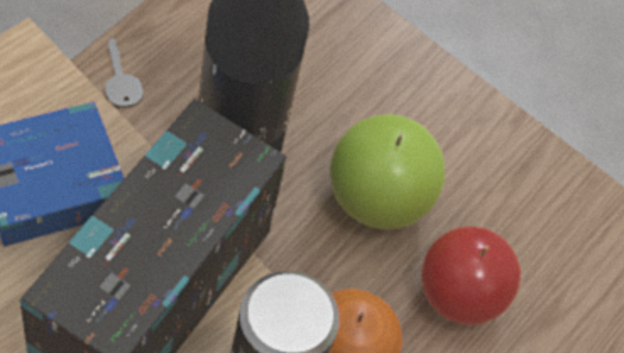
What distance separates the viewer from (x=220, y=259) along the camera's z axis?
0.779 metres

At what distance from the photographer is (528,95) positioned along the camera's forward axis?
5.719 feet

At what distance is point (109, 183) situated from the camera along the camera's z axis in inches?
33.02

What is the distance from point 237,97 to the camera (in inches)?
31.58

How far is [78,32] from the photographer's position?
1694 mm

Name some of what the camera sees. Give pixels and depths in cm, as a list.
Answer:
- key (122,83): 90.8 cm

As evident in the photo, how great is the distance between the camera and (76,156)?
2.773 ft

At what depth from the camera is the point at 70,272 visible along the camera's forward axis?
2.388 ft
